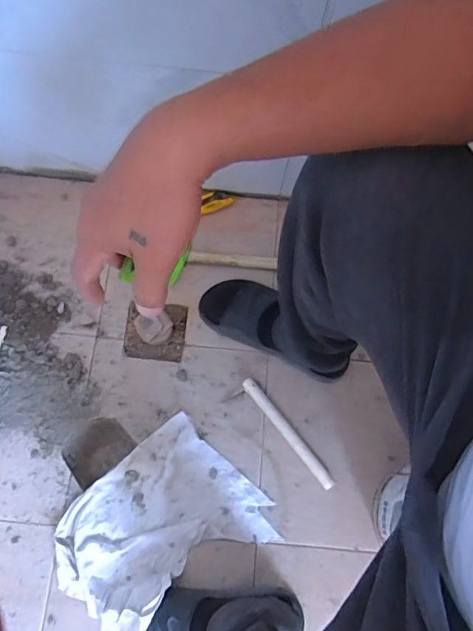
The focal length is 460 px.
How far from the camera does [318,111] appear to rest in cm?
27.8

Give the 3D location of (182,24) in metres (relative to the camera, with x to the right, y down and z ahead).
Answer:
(-0.066, -0.353, 0.560)

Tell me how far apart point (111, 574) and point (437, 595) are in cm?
52.4

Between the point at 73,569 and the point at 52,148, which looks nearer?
the point at 73,569

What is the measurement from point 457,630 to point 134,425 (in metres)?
0.536

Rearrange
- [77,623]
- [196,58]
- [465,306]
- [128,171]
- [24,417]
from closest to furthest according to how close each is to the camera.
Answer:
[128,171], [465,306], [196,58], [77,623], [24,417]

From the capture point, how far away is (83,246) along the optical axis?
0.309 metres

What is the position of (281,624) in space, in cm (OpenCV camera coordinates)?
(5.4, 37.4, 55.8)

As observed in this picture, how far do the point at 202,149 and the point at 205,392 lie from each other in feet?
1.828

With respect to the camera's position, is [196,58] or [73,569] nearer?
[196,58]

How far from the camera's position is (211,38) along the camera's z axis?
57.7 cm

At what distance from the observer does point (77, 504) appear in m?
0.717

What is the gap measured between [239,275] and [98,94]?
37.3cm

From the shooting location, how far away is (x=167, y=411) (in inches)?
30.49

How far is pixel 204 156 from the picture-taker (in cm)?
27.7

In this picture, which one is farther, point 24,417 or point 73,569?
point 24,417

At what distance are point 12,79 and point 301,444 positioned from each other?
699 millimetres

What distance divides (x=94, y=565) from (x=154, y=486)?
138 mm

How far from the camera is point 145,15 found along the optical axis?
21.68 inches

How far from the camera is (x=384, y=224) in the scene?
1.119 feet

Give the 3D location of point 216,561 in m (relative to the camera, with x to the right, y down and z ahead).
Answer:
(-0.030, 0.378, 0.707)

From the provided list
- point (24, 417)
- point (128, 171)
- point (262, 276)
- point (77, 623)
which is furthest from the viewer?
point (262, 276)

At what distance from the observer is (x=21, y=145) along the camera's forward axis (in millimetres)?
813
